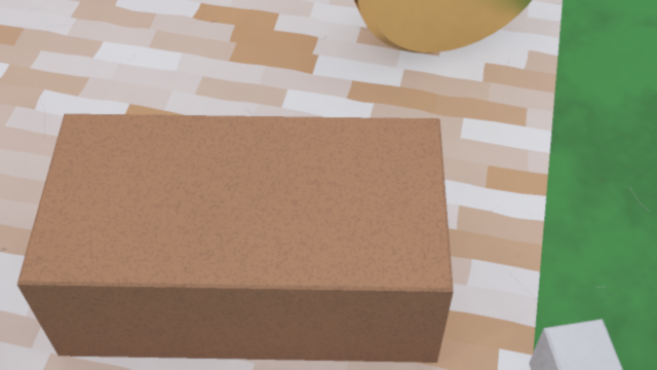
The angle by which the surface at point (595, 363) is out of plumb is 90 degrees.
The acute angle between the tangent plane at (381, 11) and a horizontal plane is 90 degrees.
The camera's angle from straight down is 37 degrees.
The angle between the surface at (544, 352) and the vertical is 0 degrees.
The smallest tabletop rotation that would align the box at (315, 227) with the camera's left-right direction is 1 degree.
